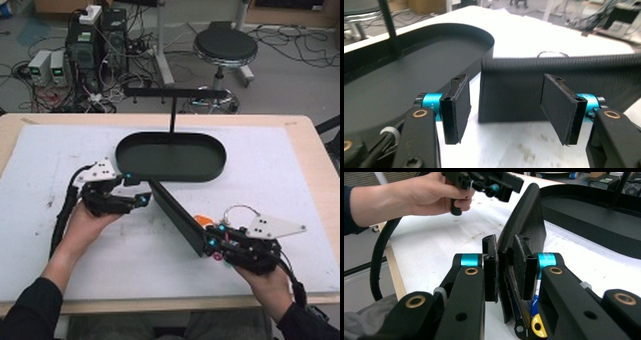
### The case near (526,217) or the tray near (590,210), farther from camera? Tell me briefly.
Farther: the tray

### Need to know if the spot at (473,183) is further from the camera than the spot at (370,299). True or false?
false

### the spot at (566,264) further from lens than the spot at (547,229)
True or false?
false

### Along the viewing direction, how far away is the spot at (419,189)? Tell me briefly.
254 millimetres.

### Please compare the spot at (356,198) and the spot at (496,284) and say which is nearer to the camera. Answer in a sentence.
The spot at (496,284) is closest.

